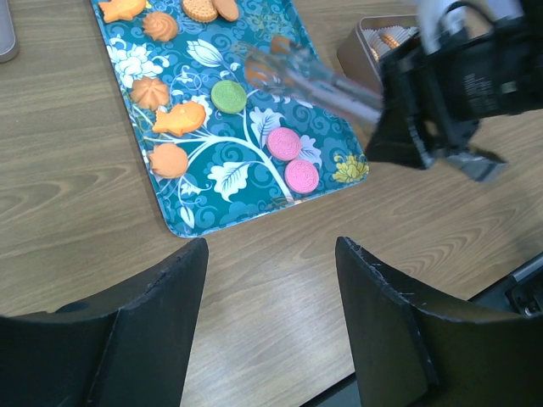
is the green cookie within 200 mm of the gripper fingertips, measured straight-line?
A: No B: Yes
A: No
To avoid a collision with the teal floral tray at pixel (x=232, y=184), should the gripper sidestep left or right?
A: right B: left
A: right
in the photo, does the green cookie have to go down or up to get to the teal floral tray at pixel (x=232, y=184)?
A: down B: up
A: down
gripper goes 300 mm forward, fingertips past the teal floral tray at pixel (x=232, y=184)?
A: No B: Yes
B: Yes
